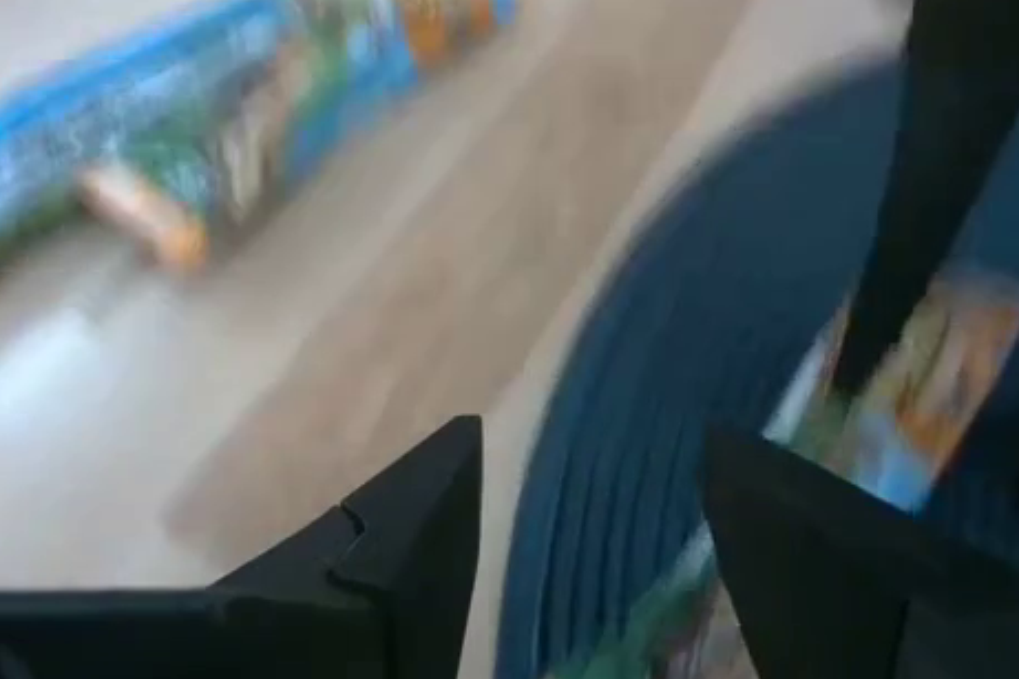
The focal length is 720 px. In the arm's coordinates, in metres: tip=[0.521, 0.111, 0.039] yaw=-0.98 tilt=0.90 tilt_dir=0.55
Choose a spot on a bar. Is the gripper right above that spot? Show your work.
Bar: pixel (922, 397)
Where the gripper would land: (571, 523)
Error right in the image ≈ 0.068 m
Error up in the image ≈ 0.019 m
Image right, in the arm's axes = (cos(yaw), sin(yaw)) = (cos(-0.98), sin(-0.98)) = (0.557, -0.830)
Image up, in the arm's axes = (-sin(yaw), cos(yaw)) = (0.830, 0.557)
Move = error right · image right + error up · image up = 0.068 · (0.557, -0.830) + 0.019 · (0.830, 0.557) = (0.054, -0.046) m
Target = tip + move = (0.521, 0.111) + (0.054, -0.046) = (0.575, 0.065) m
Distance to move = √(0.054² + (-0.046)²) = 0.071 m
Lined up (within 0.02 m)? 0.071 ≥ 0.02, so no
